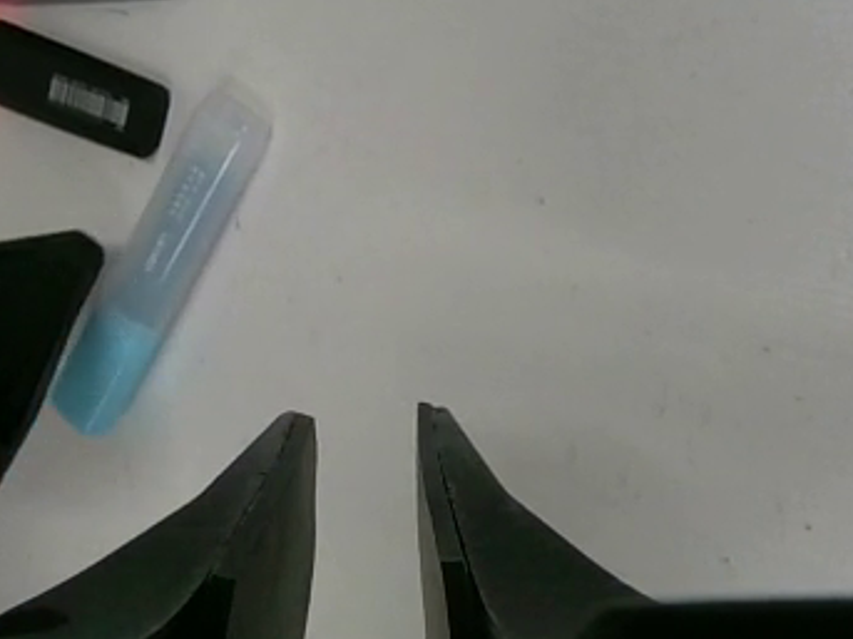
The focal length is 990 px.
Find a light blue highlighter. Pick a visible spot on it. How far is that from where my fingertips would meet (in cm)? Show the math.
Where the fingertips would meet: at (365, 430), depth ≈ 14.9 cm
Light blue highlighter: at (222, 147), depth ≈ 28.7 cm
Forward = object depth − fingertip depth = 28.7 − 14.9 = 13.8 cm
Right of the fingertips ≈ -4.6 cm
Down from the fingertips ≈ -6.4 cm
Total distance = √(forward² + right² + down²) = √(13.8² + (-4.6)² + (-6.4)²) = 15.9 cm
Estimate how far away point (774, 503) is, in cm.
22.6
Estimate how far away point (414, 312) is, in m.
0.27
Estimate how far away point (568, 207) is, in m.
0.24
